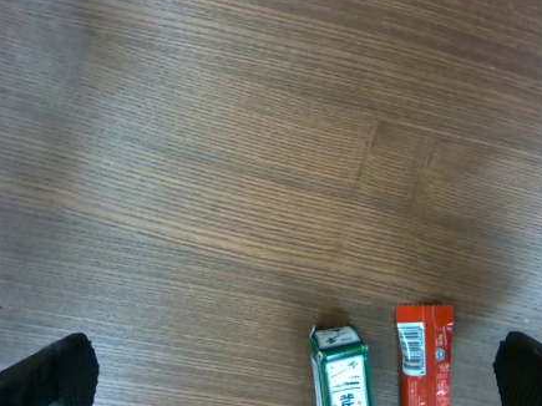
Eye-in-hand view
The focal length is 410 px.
Find the depth of the green pack at (338, 386).
Answer:
0.224 m
how much left or right till im lined up with the red pack at (423, 374)
Answer:
right 0.077 m
find the forward offset of the red pack at (423, 374) from the fingertips along the gripper's axis
Answer:
0.108 m
The green pack at (338, 386) is to the right of the end effector, true? Answer yes or no.
Answer:
yes
